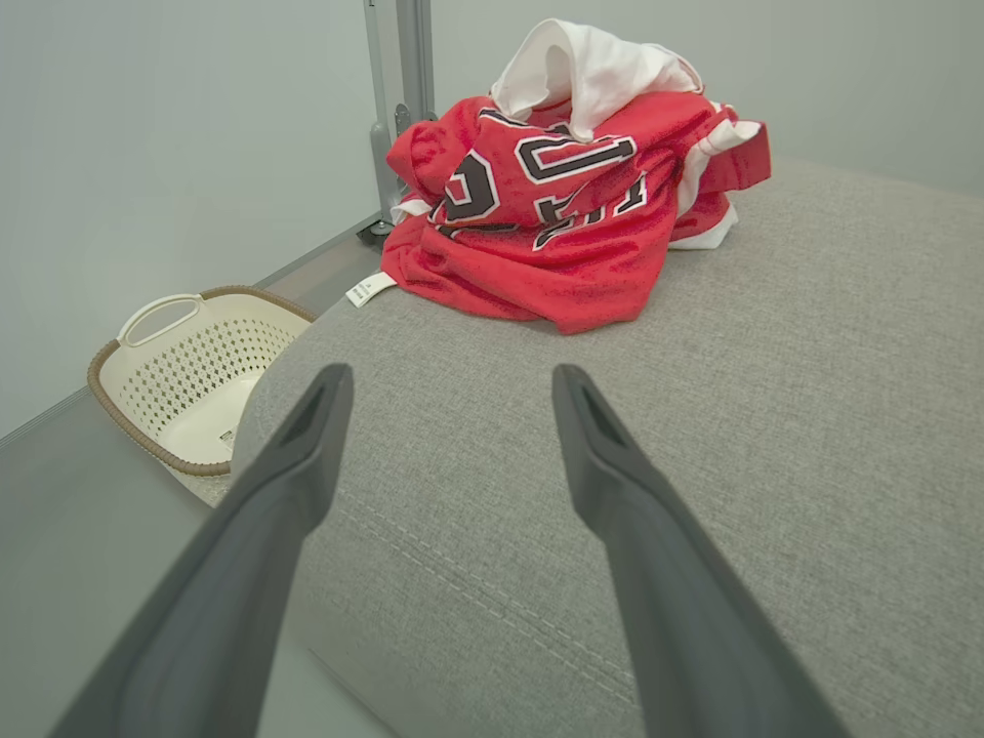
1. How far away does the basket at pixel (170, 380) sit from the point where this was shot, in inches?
I'd say 25.5in.
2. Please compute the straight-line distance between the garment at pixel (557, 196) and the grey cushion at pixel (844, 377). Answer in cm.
Roughly 15.5cm in a straight line.
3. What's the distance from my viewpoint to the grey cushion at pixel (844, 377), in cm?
Roughly 21.9cm from the viewpoint.
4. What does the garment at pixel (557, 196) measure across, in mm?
194mm or so.
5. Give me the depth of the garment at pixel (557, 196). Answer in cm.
I'd say 25.6cm.
